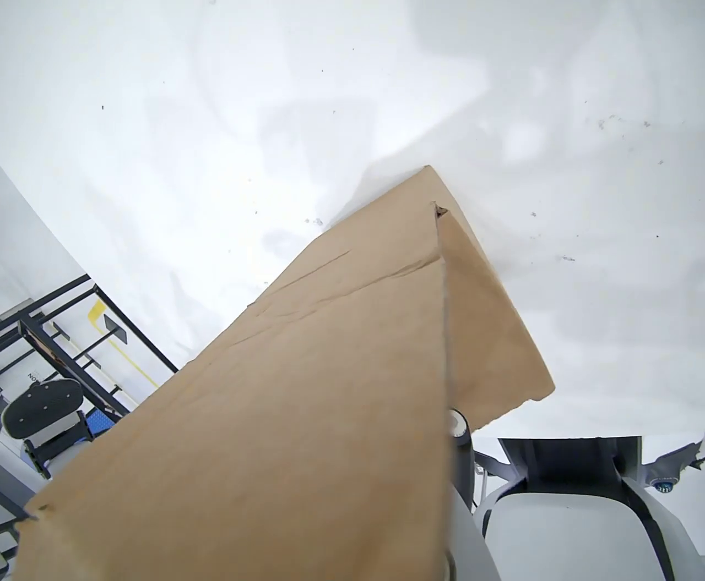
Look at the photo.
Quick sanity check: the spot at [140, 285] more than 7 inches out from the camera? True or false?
true
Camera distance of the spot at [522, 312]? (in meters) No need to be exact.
about 0.15 meters
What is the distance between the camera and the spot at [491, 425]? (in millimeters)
about 222 millimeters
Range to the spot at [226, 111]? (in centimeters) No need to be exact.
about 16 centimeters
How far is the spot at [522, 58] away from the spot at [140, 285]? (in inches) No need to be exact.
about 16 inches
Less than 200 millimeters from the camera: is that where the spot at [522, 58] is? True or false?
true
